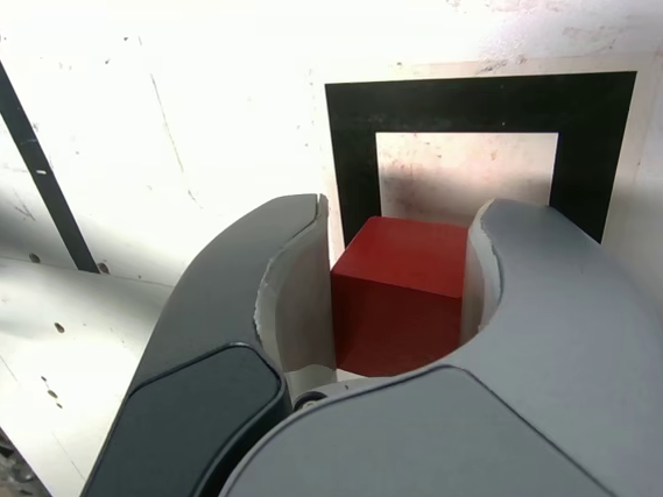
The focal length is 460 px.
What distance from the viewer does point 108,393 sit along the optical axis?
37.4 cm

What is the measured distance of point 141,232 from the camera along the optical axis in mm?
248

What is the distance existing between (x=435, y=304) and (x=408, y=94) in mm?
79

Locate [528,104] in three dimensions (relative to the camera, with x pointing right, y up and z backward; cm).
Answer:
(6.3, 4.6, -14.4)

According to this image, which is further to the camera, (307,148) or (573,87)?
(307,148)

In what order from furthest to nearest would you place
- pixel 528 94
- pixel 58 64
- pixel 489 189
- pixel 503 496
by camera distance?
1. pixel 58 64
2. pixel 489 189
3. pixel 528 94
4. pixel 503 496

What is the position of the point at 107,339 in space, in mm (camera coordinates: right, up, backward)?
(-161, -66, -326)

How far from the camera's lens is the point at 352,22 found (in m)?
0.150

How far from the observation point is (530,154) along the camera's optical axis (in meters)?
0.152

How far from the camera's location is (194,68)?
7.15 inches

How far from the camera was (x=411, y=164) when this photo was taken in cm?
17.0

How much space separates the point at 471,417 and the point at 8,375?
0.515 m

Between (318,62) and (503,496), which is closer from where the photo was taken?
(503,496)

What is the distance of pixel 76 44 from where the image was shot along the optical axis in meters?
0.197

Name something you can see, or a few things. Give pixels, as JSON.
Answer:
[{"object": "red cube", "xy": [400, 293]}]

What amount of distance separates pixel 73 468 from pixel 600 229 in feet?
1.925

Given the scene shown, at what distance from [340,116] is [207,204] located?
0.277 ft

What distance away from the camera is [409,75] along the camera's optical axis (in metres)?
0.153
